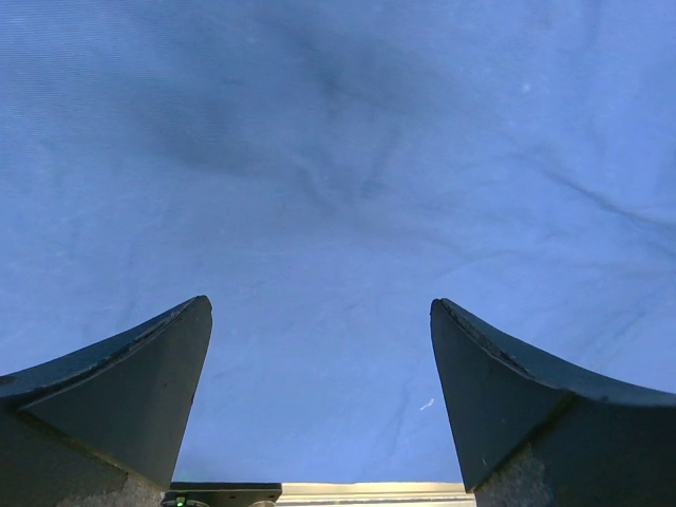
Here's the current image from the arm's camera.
Input: Say which is more distant from the camera: the point at (556, 163) or the point at (498, 49).
Output: For the point at (556, 163) versus the point at (498, 49), the deeper object is the point at (556, 163).
Input: Compare the depth of the point at (246, 287) and the point at (258, 489). Which is farther?
Output: Of the point at (246, 287) and the point at (258, 489), the one with the larger depth is the point at (258, 489).
Input: is the point at (87, 148) nearer to camera compared to the point at (564, 220)
Output: Yes.
Input: The point at (75, 449) — depth in mm?
Output: Looking through the camera, the point at (75, 449) is about 73 mm away.
Input: Find the real distance, not the image one, between the point at (87, 148) and the point at (564, 220). (in mm)
Output: Taking depth into account, the point at (87, 148) and the point at (564, 220) are 266 mm apart.
